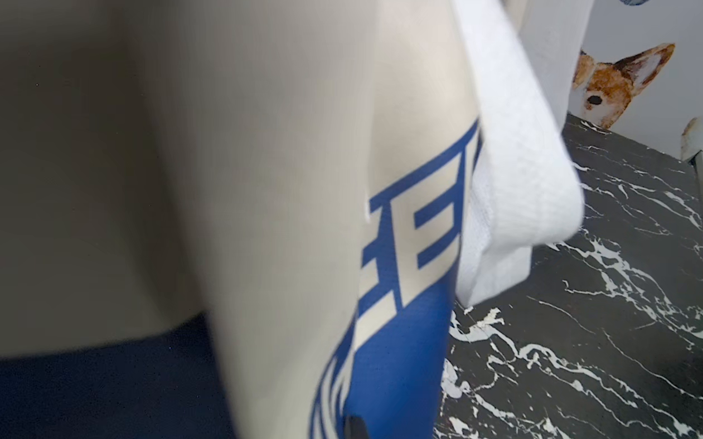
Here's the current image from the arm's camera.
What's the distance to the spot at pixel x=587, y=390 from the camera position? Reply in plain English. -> I'd say 26.2 centimetres.
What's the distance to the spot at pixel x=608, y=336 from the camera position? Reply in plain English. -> I'd say 29.4 centimetres.
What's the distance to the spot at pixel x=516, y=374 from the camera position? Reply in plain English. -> I'd say 25.9 centimetres.
